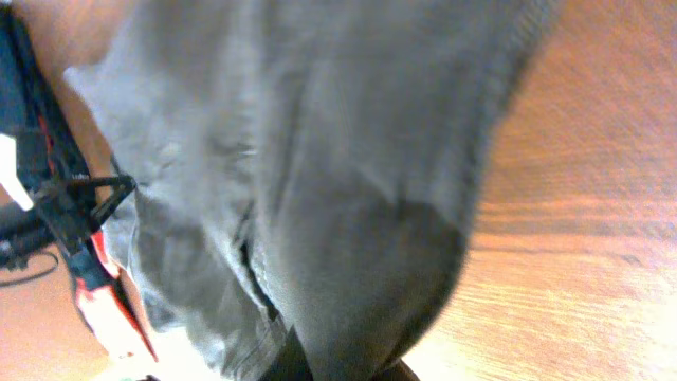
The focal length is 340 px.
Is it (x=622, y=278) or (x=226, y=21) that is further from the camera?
(x=226, y=21)

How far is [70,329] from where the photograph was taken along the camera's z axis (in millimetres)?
878

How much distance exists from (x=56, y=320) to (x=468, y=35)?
3.667 feet

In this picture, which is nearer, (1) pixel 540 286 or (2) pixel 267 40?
(1) pixel 540 286

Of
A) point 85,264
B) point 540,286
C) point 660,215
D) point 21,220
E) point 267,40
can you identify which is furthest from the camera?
point 85,264

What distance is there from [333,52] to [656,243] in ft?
0.54

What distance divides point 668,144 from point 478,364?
138mm

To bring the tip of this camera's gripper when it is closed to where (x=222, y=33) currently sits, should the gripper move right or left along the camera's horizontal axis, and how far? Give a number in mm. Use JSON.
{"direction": "left", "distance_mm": 81}

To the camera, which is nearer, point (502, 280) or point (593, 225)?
point (593, 225)

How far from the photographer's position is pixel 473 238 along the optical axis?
0.565 feet

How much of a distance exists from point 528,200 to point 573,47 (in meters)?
0.06

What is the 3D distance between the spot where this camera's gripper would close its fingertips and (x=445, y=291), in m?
0.11

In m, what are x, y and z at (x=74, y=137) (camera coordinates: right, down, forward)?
(-0.448, -0.090, 0.584)

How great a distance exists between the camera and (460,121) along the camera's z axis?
15.7 centimetres

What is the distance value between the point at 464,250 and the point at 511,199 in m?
0.04

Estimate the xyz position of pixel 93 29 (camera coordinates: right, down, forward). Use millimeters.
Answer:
(-297, -197, 417)

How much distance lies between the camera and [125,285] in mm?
619

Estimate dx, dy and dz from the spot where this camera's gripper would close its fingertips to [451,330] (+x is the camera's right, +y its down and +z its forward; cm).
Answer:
(6.6, 4.6, 10.0)

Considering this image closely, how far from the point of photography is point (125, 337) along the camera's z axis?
7.1 centimetres

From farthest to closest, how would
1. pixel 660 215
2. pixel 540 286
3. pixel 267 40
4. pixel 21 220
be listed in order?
1. pixel 21 220
2. pixel 267 40
3. pixel 540 286
4. pixel 660 215

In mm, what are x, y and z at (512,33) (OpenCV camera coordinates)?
(71, -63, 137)

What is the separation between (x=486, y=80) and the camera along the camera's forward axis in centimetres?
14.5

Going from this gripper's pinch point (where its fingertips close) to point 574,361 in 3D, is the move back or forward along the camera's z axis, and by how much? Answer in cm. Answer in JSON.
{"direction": "back", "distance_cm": 3.1}

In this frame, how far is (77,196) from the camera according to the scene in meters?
0.37

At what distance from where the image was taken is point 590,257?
14.1 cm

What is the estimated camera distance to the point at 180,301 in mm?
371
